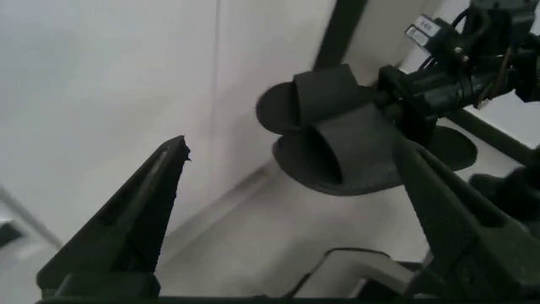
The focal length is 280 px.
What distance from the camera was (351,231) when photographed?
0.826m

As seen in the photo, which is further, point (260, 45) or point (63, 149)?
point (260, 45)

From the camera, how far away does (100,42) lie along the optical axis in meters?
0.208

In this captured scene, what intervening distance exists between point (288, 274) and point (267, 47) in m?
0.571

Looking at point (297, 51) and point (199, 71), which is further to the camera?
point (297, 51)

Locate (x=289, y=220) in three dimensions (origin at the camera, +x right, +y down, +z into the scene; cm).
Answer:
(6.7, 19.5, 81.4)

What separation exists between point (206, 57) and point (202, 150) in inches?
5.33

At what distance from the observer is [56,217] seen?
253 mm

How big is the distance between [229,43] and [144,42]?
0.106 metres

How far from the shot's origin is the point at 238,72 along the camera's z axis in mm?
354

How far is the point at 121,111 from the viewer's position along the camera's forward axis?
25.3 cm

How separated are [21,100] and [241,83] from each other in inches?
9.30

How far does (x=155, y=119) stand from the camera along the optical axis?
29.1 centimetres

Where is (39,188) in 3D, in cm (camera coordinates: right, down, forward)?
(-19.0, 2.8, 22.6)

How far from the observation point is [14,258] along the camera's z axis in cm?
24.0

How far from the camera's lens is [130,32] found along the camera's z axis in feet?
0.729

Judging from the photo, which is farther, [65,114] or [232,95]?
[232,95]

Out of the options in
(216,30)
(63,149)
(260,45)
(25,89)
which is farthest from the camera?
(260,45)

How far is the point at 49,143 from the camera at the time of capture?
21.5 cm

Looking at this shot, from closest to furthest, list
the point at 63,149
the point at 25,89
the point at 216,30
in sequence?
the point at 25,89 < the point at 63,149 < the point at 216,30

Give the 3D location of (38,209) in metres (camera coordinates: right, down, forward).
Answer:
(-0.197, 0.047, 0.235)

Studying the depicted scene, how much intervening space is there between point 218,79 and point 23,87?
190 millimetres

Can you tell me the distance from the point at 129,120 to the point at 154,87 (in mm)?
40
